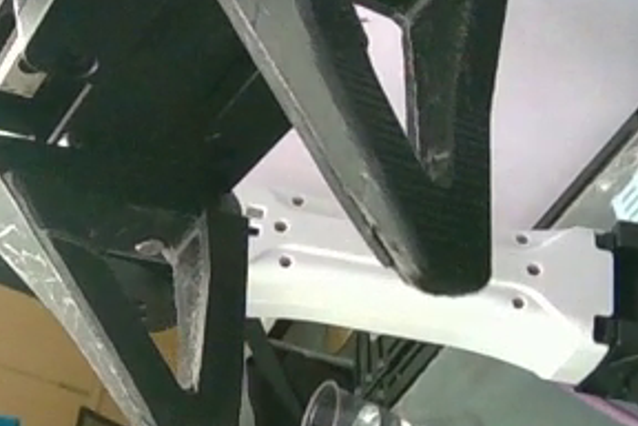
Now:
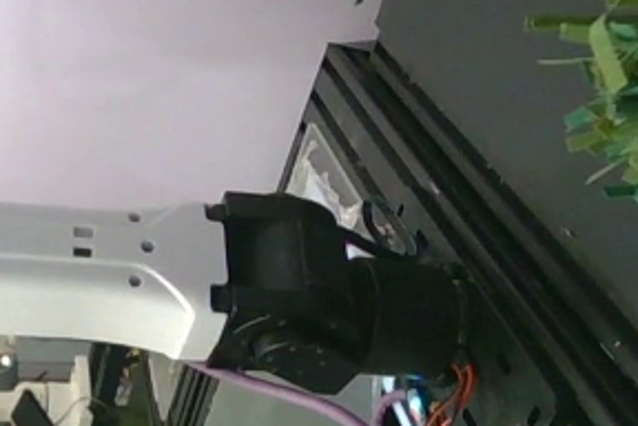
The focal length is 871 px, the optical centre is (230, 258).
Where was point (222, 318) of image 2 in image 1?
[603, 349]
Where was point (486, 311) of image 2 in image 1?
out of view
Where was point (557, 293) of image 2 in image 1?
out of view
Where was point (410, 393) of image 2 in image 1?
out of view
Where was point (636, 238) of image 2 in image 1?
out of view
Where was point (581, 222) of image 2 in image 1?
out of view
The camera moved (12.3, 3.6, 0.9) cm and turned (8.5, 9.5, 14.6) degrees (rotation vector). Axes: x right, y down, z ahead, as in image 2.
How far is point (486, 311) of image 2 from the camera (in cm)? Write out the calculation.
In image 1: out of view, so can't triangulate
Depth by eye ≈ 44.3 cm
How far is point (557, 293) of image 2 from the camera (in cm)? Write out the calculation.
In image 1: out of view, so can't triangulate
Depth by eye ≈ 41.2 cm
